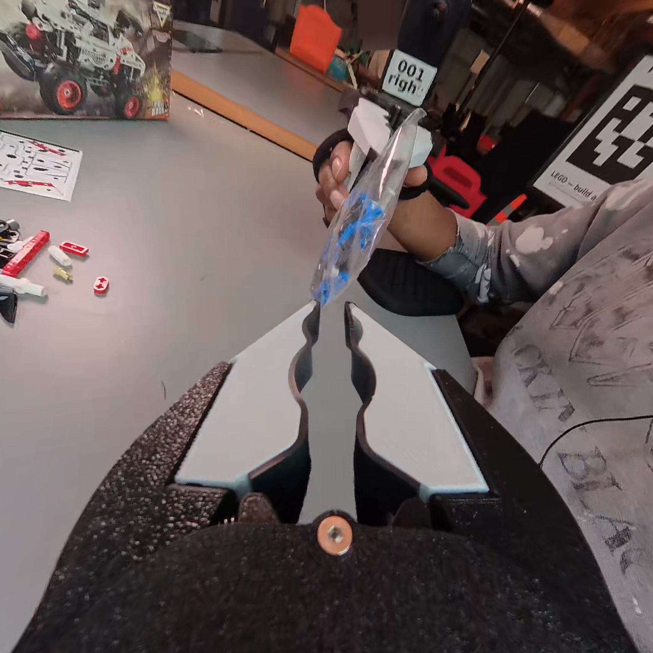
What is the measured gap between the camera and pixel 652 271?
25.4cm

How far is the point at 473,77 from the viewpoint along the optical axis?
481.2 centimetres

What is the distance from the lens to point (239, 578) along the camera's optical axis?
45 millimetres

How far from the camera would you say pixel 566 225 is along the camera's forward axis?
14.44 inches

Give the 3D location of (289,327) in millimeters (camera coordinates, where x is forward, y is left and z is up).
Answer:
(115, 14, -1)

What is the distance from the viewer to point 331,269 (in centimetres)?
16.4

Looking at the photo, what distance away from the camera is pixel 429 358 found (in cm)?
34.6

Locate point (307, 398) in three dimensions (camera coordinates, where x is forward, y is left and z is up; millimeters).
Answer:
(240, 14, -58)

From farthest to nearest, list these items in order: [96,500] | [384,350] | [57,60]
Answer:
[57,60], [384,350], [96,500]

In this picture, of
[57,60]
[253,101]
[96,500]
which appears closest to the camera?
[96,500]

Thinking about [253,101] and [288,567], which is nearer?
[288,567]

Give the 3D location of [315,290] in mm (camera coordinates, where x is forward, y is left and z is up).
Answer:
(175, 6, 20)

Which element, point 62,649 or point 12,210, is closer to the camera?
point 62,649

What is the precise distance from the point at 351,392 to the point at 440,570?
218 millimetres

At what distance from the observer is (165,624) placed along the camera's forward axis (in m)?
0.041

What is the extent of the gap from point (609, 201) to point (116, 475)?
47.4cm

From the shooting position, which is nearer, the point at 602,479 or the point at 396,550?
the point at 396,550

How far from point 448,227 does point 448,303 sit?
0.101 m

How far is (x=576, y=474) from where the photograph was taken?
0.224 metres

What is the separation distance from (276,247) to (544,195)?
0.708m

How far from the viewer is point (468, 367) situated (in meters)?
0.368

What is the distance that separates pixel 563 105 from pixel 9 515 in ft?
22.457

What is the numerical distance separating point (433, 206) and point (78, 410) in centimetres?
40.5
